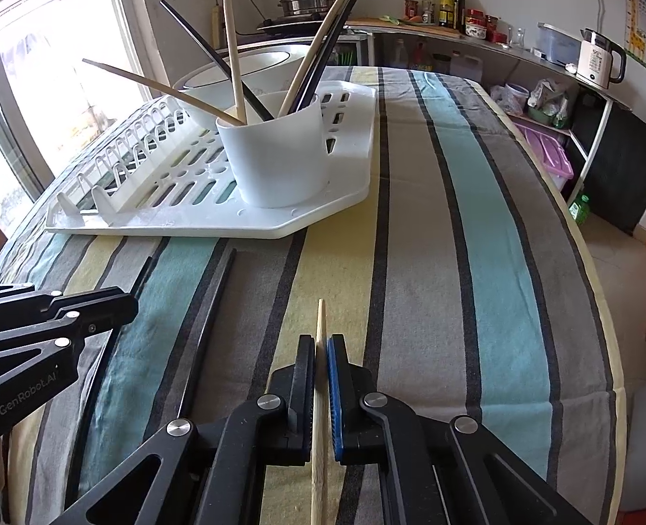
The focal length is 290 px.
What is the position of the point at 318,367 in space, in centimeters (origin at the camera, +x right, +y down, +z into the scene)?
(-0.2, 4.1, 10.9)

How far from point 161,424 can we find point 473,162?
303 mm

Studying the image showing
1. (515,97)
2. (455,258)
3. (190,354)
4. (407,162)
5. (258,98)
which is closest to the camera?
(190,354)

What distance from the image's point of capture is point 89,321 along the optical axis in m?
0.111

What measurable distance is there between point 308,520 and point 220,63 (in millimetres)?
282

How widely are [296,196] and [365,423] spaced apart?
14.3cm

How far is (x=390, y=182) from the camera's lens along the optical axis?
21.5 centimetres

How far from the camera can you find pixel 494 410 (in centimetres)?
10.8

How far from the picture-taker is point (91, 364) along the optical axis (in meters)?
0.136

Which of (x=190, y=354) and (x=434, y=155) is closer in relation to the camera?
(x=190, y=354)

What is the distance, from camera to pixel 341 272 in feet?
0.544

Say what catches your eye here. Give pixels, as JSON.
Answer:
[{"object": "wooden chopstick", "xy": [318, 431]}, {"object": "kettle", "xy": [596, 59]}]

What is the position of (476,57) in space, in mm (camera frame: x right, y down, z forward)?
(712, -952, 953)

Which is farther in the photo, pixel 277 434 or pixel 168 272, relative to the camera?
pixel 168 272

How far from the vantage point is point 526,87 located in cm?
100.9

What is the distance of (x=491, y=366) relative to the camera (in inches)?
4.79

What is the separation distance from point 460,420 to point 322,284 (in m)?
0.109

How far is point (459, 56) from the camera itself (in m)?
0.976
